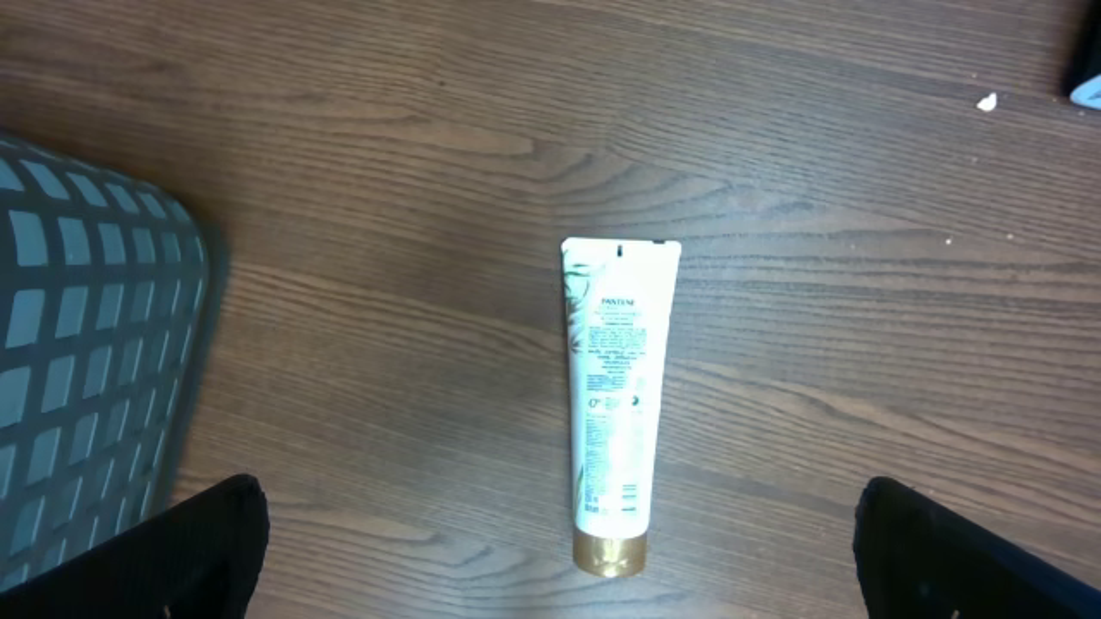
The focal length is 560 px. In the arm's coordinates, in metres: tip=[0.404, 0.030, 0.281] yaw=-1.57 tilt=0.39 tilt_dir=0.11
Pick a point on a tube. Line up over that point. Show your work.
Tube: pixel (616, 272)
Going straight down, the gripper lands at: (570, 333)
Offset right in the picture ~ 0.029 m
Offset up in the picture ~ 0.040 m
Picture right, in the arm's axes = (cos(yaw), sin(yaw)) = (cos(-1.57), sin(-1.57)) = (0.001, -1.000)
Picture up, in the arm's axes = (-sin(yaw), cos(yaw)) = (1.000, 0.001)
Move = offset right * picture right + offset up * picture up = 0.029 * (0.001, -1.000) + 0.040 * (1.000, 0.001) = (0.040, -0.029) m
Goal = tip + move = (0.404, 0.030) + (0.040, -0.029) = (0.444, 0.001) m
Distance to move = sqrt(0.040**2 + (-0.029)**2) = 0.049 m
Already lined up (within 0.02 m)? 0.049 >= 0.02, so no
